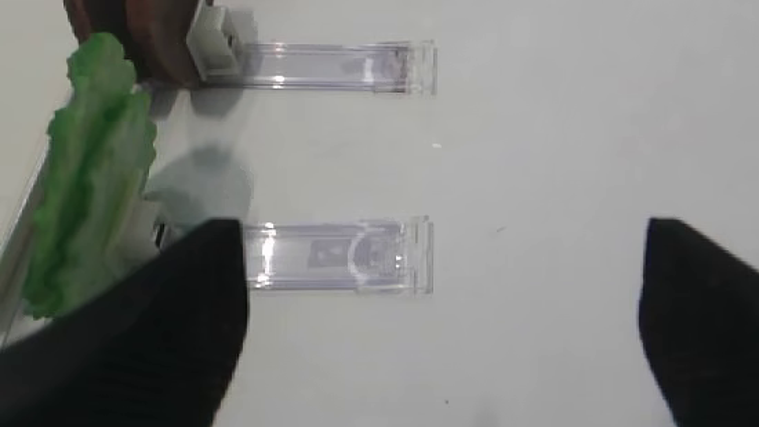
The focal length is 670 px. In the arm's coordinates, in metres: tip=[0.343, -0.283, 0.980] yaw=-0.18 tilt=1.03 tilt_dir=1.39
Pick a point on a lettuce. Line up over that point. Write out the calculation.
Lettuce: pixel (91, 170)
Going straight down, the gripper lands: below the image
Error right in the image ≈ -0.133 m
Error up in the image ≈ 0.088 m
Image right, in the arm's axes = (cos(yaw), sin(yaw)) = (cos(-0.18), sin(-0.18)) = (0.984, -0.179)
Image up, in the arm's axes = (-sin(yaw), cos(yaw)) = (0.179, 0.984)
Move = error right * image right + error up * image up = -0.133 * (0.984, -0.179) + 0.088 * (0.179, 0.984) = (-0.115, 0.110) m
Target = tip + move = (0.343, -0.283) + (-0.115, 0.110) = (0.228, -0.173) m
Length of the move = sqrt((-0.115)^2 + 0.110^2) = 0.159 m
Lined up before the move (within 0.02 m)? 0.159 >= 0.02, so no
